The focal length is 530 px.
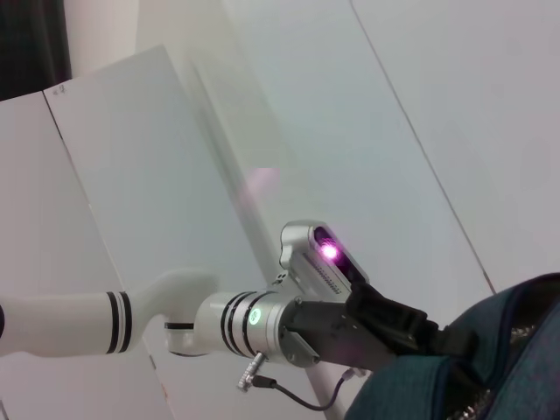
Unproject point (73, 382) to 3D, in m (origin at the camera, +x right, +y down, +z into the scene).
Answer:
(-0.496, 0.401, 1.252)

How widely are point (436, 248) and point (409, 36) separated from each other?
28.5 cm

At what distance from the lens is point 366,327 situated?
344 mm

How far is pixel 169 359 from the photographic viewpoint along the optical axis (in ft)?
4.181

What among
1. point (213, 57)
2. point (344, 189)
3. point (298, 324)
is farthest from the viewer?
point (213, 57)

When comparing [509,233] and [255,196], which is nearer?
[509,233]

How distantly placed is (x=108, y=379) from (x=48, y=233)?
396 mm

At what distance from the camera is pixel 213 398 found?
1253 millimetres

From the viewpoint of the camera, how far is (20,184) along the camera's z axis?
137.1 centimetres

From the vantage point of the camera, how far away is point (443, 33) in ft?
2.020

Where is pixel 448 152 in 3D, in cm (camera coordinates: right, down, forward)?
(20.3, -7.3, 66.4)

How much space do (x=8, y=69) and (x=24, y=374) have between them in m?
3.594

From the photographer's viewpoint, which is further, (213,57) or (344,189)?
(213,57)

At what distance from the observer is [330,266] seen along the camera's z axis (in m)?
0.470

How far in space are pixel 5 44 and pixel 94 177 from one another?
3374 mm

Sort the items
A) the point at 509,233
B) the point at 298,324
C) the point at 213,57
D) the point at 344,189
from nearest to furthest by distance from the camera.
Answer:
the point at 298,324 < the point at 509,233 < the point at 344,189 < the point at 213,57

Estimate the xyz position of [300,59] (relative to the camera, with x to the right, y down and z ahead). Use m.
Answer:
(0.025, -0.258, 0.899)

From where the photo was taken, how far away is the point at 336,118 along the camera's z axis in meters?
0.855

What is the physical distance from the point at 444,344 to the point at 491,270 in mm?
382

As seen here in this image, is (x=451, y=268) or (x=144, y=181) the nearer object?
(x=451, y=268)

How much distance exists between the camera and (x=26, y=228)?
4.409 feet

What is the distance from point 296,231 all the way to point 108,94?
1.149m

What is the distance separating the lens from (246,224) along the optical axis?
54.03 inches
